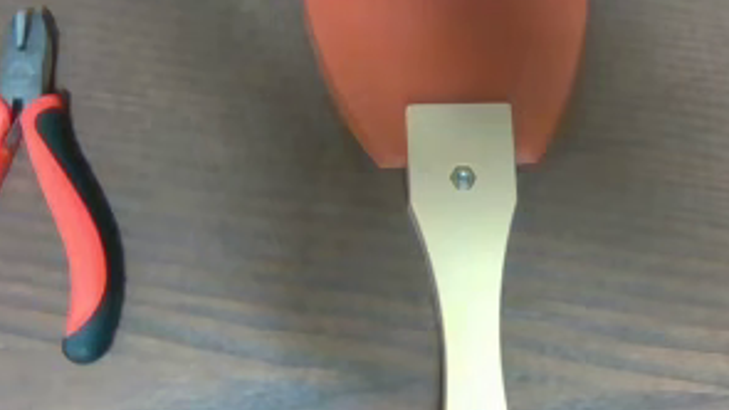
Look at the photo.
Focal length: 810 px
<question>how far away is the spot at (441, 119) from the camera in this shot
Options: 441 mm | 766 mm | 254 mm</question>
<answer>254 mm</answer>
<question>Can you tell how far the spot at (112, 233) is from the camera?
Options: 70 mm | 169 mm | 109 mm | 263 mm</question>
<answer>263 mm</answer>
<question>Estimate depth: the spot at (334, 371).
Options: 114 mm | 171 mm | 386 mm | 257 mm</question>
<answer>257 mm</answer>
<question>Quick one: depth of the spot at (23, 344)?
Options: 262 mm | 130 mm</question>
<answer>262 mm</answer>
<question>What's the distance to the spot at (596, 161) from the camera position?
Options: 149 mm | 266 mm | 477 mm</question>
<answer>266 mm</answer>
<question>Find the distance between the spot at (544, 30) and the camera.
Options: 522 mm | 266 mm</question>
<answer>266 mm</answer>
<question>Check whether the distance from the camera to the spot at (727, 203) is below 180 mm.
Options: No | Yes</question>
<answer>No</answer>
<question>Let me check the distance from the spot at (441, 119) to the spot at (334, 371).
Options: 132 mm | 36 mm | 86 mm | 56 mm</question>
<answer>86 mm</answer>
